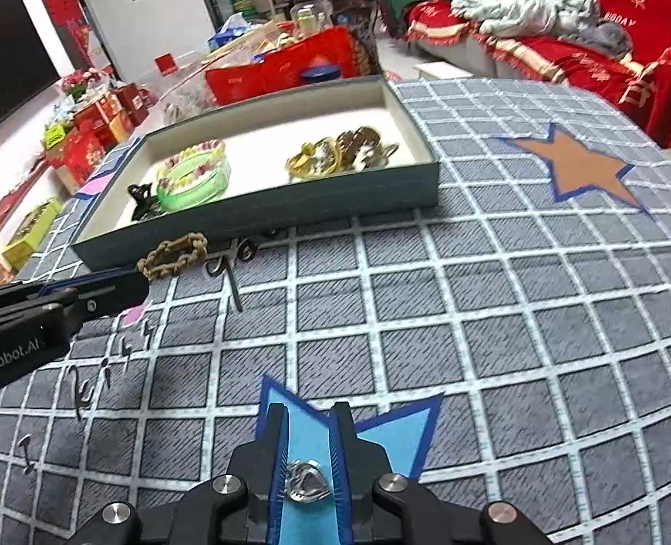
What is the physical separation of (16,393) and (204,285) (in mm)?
188

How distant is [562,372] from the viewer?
15.1 centimetres

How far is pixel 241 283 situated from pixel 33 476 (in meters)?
0.20

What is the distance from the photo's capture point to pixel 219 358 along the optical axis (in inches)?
7.36

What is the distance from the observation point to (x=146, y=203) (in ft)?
0.96

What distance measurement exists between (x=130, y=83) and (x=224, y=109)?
2880mm

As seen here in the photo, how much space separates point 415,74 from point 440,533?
2455mm

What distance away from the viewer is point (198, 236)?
0.599 ft

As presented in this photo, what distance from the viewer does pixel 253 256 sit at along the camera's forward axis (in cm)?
24.0

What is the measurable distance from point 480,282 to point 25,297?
24.7 centimetres

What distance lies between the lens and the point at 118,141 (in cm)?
213.9

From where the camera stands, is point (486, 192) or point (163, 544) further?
point (486, 192)

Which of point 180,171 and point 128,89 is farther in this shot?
point 128,89

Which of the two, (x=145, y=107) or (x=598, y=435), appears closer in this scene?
(x=598, y=435)

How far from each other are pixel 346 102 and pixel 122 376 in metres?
0.35

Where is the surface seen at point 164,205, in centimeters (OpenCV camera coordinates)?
(-15.0, -6.4, 29.4)

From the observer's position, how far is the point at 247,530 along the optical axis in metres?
0.06

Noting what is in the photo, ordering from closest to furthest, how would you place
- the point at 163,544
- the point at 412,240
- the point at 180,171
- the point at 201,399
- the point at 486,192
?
the point at 163,544, the point at 201,399, the point at 412,240, the point at 486,192, the point at 180,171

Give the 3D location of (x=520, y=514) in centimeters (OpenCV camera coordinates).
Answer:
(4.3, 5.1, 5.9)

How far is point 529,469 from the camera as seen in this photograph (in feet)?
0.40

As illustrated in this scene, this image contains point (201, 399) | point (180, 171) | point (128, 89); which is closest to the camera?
point (201, 399)

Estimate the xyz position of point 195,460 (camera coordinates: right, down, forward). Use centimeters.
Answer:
(-6.7, 9.0, 14.8)

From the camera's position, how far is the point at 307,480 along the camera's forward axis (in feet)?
0.44
